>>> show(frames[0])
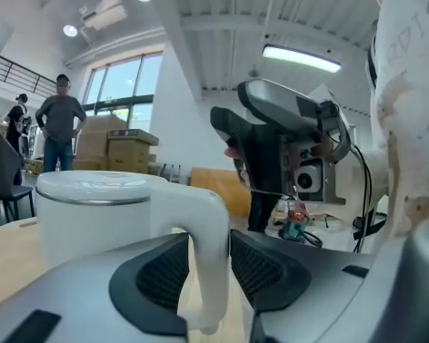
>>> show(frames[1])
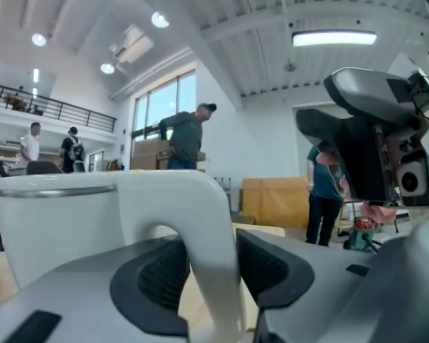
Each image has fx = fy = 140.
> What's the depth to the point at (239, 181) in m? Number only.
3.23
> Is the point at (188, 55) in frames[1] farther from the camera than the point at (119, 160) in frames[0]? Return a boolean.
true
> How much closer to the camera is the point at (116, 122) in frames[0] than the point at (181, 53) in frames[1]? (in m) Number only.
1.34
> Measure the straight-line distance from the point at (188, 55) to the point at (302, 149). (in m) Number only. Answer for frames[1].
4.32
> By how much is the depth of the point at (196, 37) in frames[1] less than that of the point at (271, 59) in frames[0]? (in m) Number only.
0.69
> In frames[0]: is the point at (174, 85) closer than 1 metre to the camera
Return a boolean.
false
